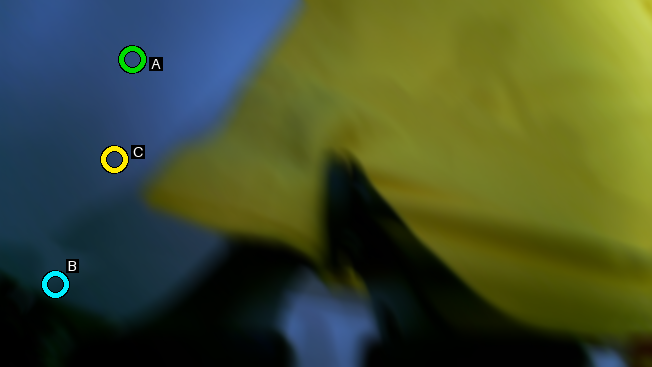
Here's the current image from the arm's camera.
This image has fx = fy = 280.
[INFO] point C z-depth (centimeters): 16
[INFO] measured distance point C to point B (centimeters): 7
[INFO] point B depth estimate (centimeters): 15
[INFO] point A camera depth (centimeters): 17
